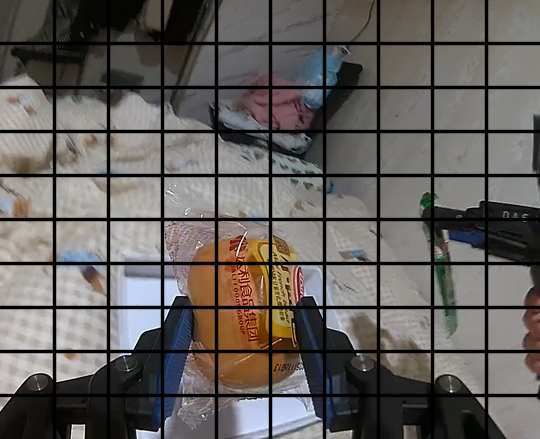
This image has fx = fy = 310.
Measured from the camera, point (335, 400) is 66mm away.
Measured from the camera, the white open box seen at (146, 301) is 299mm away.
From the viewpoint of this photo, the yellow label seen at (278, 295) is 116mm away.
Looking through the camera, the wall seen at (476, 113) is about 739mm away.
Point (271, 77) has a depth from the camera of 1332mm.
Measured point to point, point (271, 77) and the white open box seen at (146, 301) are 1286mm apart.
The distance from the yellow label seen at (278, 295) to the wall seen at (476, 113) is 957mm.
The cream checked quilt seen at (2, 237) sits 251mm from the camera.
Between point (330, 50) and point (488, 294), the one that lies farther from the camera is point (330, 50).
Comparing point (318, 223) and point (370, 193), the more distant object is point (370, 193).
